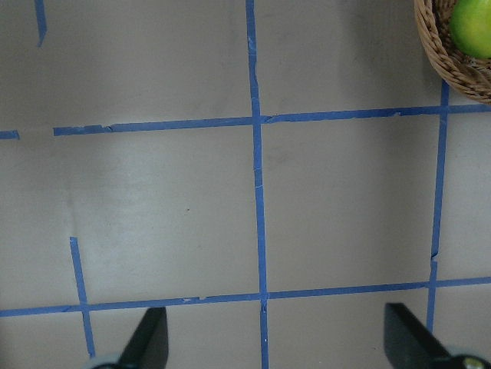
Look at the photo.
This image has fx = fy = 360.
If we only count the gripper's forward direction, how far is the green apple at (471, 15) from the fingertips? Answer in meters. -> 0.220 m
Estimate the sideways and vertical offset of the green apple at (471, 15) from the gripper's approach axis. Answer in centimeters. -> right by 21.3 cm, up by 20.4 cm
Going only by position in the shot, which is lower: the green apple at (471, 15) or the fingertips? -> the fingertips
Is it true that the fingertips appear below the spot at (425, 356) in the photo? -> no
